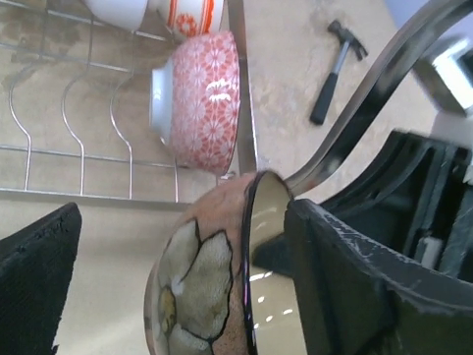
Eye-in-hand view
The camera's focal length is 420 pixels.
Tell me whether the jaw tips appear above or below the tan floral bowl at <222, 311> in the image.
Above.

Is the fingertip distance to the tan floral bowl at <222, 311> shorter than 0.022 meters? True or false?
False.

